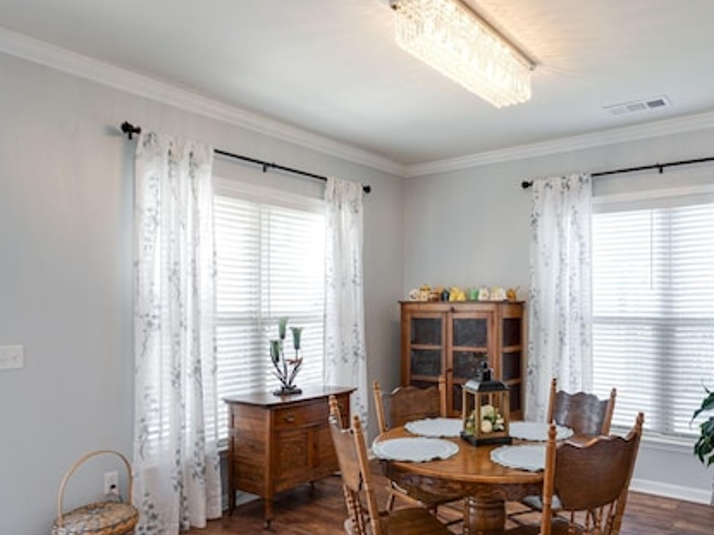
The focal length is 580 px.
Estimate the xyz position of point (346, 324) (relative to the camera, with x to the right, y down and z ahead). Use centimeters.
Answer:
(-7, 49, 496)

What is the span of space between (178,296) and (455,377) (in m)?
2.33

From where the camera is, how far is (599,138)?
453 centimetres

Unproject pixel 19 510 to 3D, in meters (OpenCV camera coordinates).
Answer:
(-1.77, 1.29, 3.20)

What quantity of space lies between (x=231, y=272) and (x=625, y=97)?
3003 millimetres

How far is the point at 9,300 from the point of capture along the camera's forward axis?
10.6 feet

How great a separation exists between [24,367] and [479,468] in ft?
8.14

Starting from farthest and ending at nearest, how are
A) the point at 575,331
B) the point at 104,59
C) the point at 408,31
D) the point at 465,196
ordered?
1. the point at 465,196
2. the point at 575,331
3. the point at 104,59
4. the point at 408,31

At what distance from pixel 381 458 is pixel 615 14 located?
2.36m

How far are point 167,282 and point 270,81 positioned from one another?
1.42 m

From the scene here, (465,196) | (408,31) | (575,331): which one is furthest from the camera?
(465,196)

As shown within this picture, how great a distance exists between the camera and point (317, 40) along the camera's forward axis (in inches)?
124

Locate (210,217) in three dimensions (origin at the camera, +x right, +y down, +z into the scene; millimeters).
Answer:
(-969, -330, 4038)

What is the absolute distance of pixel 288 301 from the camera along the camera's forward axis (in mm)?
4710

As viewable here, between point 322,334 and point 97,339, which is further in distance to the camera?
point 322,334

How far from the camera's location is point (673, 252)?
4.14 m

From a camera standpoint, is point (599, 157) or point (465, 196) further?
point (465, 196)

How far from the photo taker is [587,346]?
14.4 feet

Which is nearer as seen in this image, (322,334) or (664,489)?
(664,489)

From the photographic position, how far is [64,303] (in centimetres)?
343

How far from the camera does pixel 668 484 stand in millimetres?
4058

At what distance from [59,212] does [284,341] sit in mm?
1798

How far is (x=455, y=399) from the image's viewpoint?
4878 mm
